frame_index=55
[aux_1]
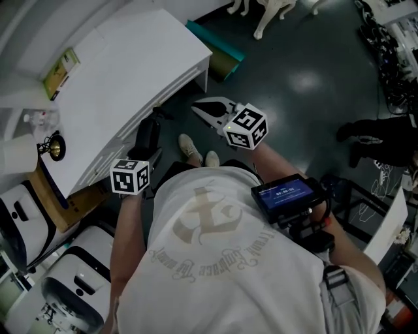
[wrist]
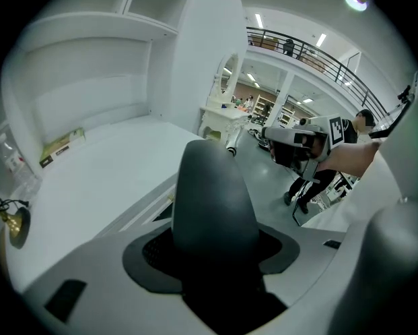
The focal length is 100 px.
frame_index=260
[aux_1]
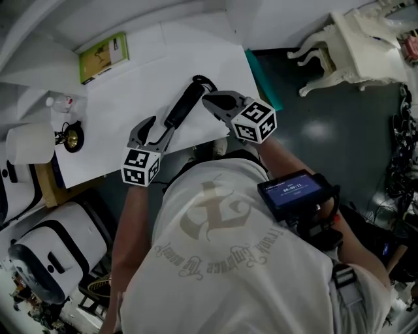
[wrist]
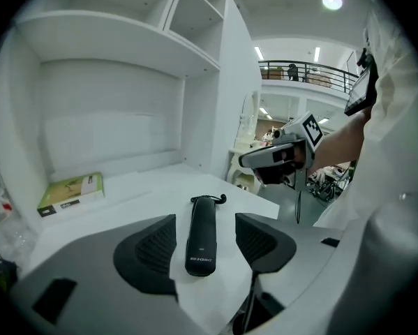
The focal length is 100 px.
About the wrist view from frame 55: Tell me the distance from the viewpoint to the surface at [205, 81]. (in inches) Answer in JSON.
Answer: {"result_in": 35.6}
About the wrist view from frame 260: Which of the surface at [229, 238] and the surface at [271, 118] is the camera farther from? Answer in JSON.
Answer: {"result": "surface at [271, 118]"}
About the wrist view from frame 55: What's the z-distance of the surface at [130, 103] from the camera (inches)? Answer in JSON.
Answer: {"result_in": 19.2}
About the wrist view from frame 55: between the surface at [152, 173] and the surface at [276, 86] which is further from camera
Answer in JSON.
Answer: {"result": "surface at [276, 86]"}
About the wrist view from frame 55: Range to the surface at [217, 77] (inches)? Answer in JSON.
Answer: {"result_in": 38.9}
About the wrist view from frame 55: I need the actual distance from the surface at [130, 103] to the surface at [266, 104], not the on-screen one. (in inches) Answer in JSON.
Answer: {"result_in": 230.1}
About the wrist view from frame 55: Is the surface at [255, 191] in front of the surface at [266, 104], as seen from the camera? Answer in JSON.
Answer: {"result": true}
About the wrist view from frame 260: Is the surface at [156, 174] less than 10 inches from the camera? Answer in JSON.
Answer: {"result": false}
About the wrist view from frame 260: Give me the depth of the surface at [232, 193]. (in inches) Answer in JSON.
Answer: {"result_in": 16.3}
